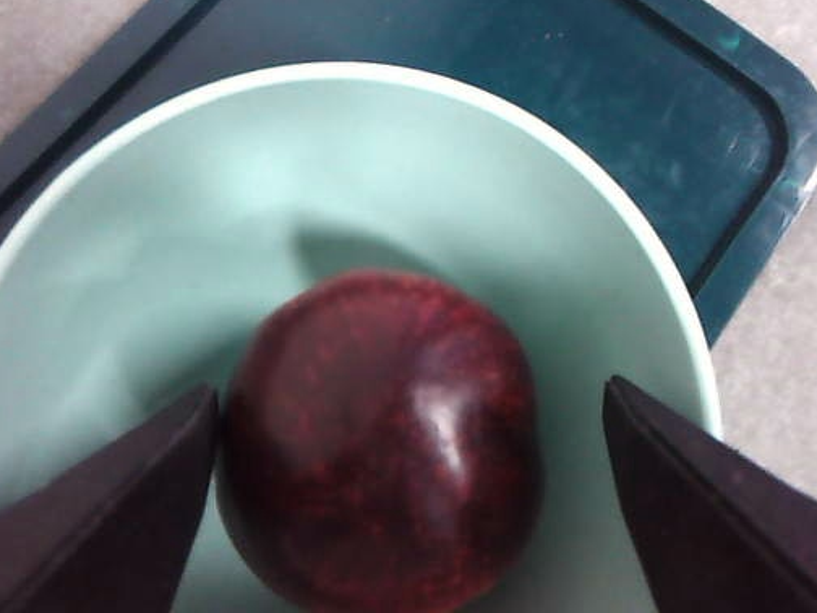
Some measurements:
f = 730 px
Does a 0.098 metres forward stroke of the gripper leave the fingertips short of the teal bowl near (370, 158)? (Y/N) N.
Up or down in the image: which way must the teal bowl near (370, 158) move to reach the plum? Down.
